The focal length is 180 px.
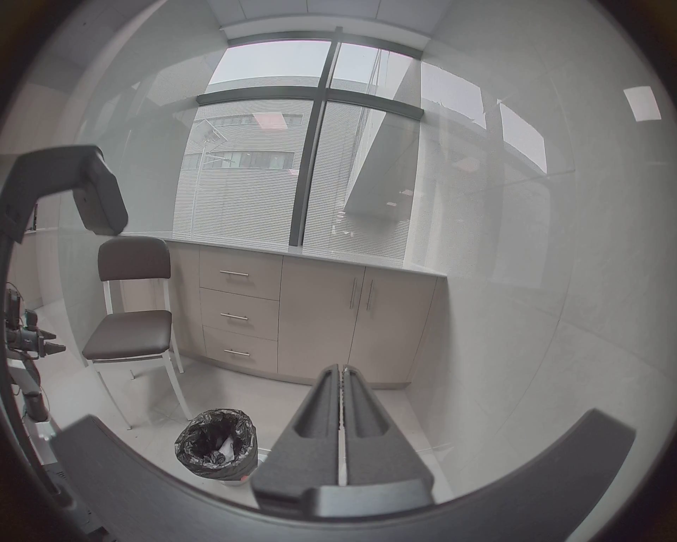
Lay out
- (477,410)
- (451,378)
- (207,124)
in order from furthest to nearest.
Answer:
(207,124) → (451,378) → (477,410)

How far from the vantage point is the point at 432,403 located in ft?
2.40

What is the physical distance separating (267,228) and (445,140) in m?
1.33

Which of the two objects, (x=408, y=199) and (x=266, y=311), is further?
(x=408, y=199)

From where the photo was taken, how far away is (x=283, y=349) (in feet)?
2.93

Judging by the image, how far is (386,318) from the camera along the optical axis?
879mm

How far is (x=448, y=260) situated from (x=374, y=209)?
673mm

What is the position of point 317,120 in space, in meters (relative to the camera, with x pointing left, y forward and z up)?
(0.149, 1.096, 1.103)

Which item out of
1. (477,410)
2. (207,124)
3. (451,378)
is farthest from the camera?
(207,124)

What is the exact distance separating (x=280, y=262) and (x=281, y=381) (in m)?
0.75

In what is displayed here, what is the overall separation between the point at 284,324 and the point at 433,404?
0.86 meters

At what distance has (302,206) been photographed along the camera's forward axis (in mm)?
1192

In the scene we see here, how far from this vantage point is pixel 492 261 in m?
0.55

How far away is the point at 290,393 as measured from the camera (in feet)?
2.99

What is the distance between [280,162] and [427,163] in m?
1.05

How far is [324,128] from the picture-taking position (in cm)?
115.8

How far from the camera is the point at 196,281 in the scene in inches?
31.72

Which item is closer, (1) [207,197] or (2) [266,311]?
(2) [266,311]

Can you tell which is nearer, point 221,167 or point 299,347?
point 299,347

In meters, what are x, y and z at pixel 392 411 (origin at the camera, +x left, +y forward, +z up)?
(-0.314, 0.865, -0.803)

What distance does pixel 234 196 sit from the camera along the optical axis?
1224 mm

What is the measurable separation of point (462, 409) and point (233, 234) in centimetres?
170.9

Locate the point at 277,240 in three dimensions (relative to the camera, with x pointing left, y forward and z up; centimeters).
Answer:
(44.5, 128.7, 22.5)
